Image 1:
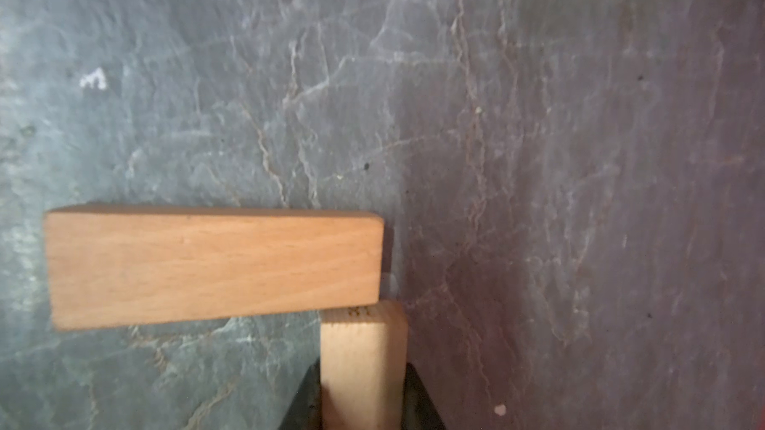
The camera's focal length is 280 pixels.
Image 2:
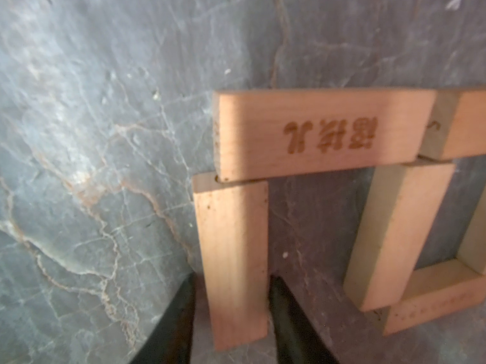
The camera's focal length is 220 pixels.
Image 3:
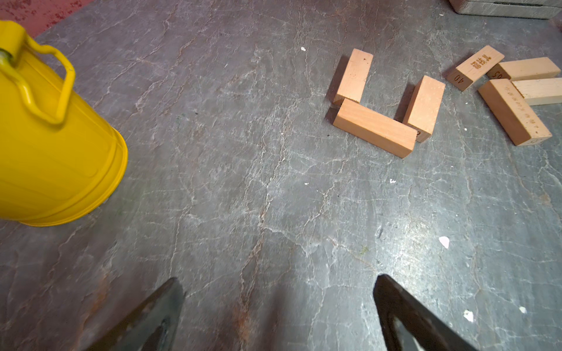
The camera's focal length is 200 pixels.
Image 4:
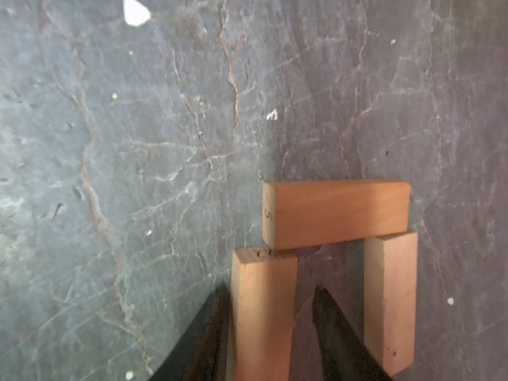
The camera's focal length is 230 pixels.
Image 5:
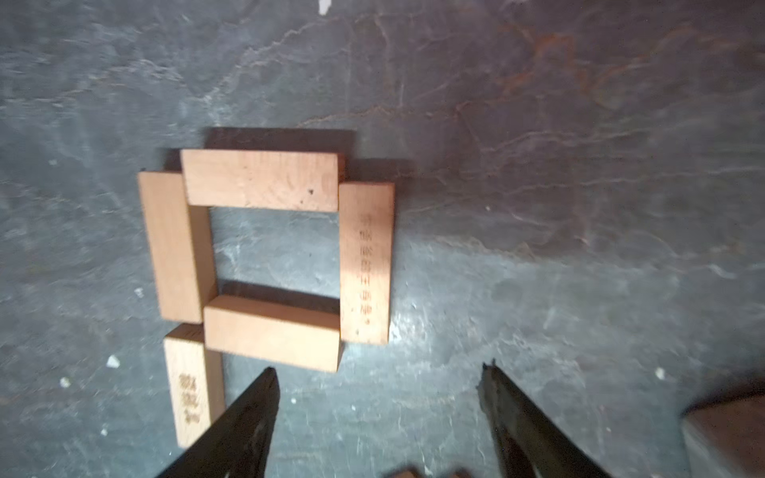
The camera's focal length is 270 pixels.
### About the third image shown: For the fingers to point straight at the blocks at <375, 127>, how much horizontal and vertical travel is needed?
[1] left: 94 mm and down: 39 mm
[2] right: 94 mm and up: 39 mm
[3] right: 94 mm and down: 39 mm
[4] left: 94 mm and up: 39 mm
[2]

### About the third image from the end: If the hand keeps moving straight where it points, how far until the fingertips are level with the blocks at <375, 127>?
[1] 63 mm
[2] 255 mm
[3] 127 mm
[3]

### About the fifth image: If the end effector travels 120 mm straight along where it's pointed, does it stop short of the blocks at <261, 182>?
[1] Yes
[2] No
[2]

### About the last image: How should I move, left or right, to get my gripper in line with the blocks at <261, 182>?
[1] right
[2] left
[2]

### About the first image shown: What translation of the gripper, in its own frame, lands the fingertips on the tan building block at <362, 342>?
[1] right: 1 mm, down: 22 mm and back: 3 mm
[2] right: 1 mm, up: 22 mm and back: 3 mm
[2]

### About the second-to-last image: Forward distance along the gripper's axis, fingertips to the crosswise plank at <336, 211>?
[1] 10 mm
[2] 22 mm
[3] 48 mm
[2]

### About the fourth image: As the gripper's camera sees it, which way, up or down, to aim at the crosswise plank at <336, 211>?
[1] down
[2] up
[2]

